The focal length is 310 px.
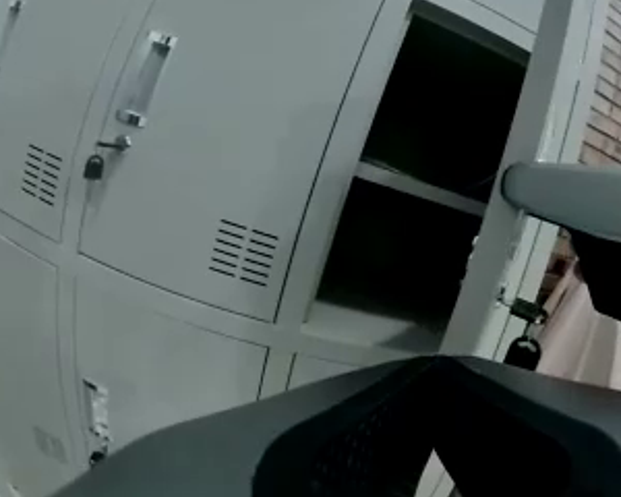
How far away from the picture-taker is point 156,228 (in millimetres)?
369

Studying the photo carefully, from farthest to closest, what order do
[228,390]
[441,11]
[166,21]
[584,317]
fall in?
[584,317] > [228,390] > [166,21] > [441,11]

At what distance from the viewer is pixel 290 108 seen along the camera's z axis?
0.327 m

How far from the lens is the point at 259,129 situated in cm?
33.5

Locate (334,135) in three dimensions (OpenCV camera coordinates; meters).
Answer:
(0.021, -0.120, 0.328)

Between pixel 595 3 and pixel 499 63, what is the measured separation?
0.654 feet

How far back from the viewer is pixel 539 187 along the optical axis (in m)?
0.119

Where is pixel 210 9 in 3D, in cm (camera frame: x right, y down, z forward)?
(-13.5, -25.7, 31.2)

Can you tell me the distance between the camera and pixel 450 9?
11.00 inches

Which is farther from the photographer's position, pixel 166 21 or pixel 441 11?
pixel 166 21

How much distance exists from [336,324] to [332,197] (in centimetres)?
16.8

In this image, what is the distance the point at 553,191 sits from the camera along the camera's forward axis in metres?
0.113

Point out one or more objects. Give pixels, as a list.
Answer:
- open door [543,127]

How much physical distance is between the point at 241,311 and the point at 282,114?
0.223 m

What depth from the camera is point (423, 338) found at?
0.422 metres

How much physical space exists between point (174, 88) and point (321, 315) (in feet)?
1.053

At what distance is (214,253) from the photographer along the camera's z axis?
14.51 inches
